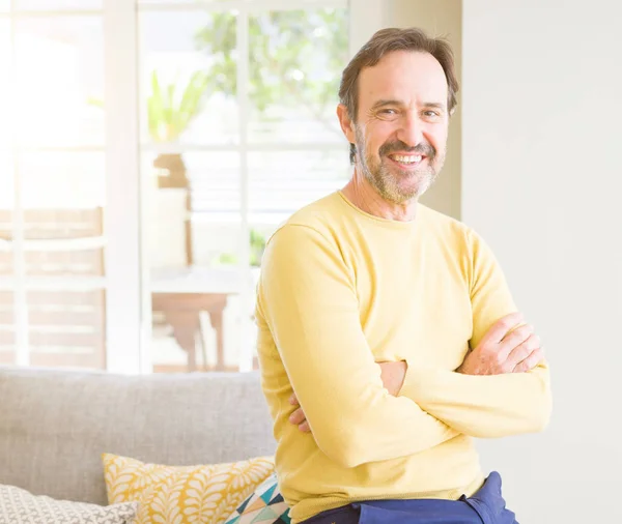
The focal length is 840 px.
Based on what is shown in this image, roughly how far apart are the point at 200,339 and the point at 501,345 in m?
1.90

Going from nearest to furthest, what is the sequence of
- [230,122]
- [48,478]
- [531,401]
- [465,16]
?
[531,401] → [48,478] → [465,16] → [230,122]

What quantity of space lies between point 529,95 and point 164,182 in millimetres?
1461

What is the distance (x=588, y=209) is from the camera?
2.65 meters

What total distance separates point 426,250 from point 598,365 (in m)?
1.20

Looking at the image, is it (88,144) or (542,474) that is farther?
(88,144)

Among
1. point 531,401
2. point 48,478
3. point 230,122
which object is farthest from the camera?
point 230,122

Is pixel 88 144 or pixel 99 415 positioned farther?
pixel 88 144

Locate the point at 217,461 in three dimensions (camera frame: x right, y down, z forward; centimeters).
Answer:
(-25, 54, 225)

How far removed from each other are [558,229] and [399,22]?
103 centimetres

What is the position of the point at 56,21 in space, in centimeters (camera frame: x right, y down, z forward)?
(-102, -97, 336)

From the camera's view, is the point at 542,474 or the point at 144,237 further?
the point at 144,237

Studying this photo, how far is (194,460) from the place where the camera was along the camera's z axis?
225 cm

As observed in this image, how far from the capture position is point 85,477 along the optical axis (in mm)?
2258

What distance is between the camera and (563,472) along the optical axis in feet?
8.93

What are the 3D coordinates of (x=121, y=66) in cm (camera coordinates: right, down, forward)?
(-75, -77, 330)

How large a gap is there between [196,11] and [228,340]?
1.30 meters

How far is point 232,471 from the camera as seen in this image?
2.12 metres

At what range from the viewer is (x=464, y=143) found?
270 centimetres

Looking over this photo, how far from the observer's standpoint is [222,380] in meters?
2.38

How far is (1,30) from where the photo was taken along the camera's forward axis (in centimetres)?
338

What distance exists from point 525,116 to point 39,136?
1926mm

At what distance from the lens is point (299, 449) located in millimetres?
1616
